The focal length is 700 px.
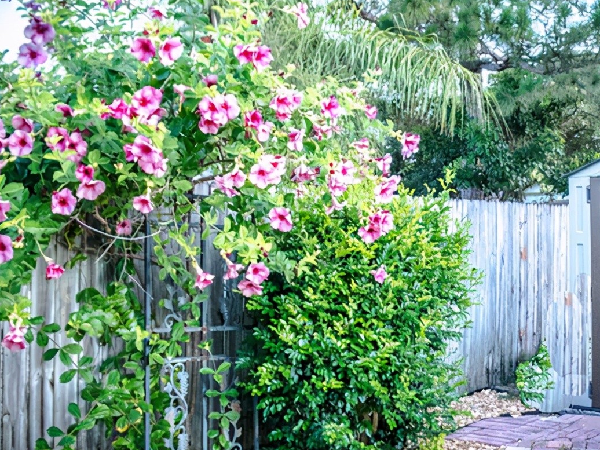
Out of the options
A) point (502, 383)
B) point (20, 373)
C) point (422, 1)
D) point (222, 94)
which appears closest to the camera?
point (222, 94)

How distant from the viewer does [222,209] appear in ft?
9.80

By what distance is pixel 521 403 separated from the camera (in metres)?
5.68

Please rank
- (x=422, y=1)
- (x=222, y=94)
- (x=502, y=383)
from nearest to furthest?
1. (x=222, y=94)
2. (x=502, y=383)
3. (x=422, y=1)

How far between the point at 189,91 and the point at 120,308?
3.40 feet

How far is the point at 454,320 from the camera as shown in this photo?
3.88 m

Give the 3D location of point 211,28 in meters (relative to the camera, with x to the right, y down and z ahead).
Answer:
(-0.33, -0.74, 2.66)

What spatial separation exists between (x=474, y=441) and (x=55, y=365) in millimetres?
2522

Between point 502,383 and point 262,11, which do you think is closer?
point 262,11

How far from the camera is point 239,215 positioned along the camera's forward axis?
3.00 m

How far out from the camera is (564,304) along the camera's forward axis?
6086 mm

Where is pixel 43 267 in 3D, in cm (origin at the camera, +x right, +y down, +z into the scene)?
(-123, 20, 333)

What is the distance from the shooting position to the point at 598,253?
563cm

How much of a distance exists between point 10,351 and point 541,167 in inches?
373

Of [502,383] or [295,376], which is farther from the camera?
[502,383]

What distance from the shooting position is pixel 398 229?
3.57 metres

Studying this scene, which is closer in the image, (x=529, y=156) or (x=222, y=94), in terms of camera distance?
(x=222, y=94)

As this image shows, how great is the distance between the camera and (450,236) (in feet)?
12.7

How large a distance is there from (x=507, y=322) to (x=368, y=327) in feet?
10.3

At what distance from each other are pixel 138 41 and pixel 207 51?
0.94ft

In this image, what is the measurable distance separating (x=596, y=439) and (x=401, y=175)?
835 cm

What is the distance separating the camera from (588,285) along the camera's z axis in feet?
18.8

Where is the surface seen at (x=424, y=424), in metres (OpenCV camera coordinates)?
(0.66, 1.06, 3.75)
